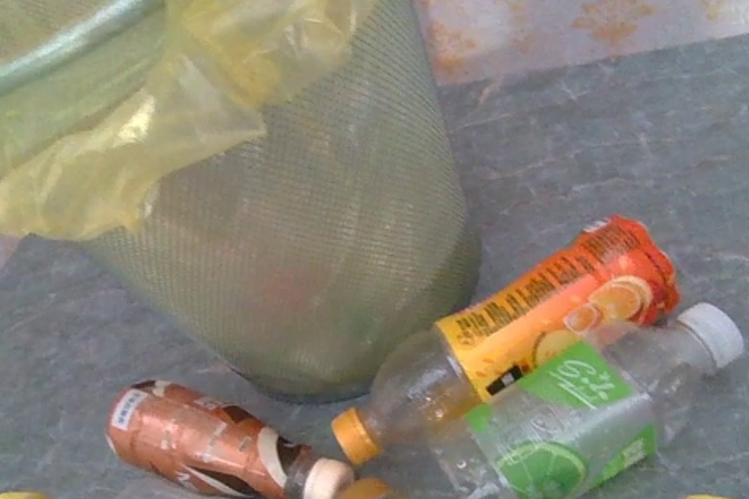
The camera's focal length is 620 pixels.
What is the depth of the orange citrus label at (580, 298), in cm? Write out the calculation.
Actual span ≈ 12.0 cm
Edges: (464, 369), (660, 251)
Span in pixels = sqrt((660 - 464)^2 + (369 - 251)^2) = 229 px
Distance = focal length * actual span / span in pixels = 620 * 12.0 / 229 = 32.5 cm
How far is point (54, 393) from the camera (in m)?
0.54
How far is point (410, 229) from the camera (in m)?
0.34
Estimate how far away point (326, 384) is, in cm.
39.4
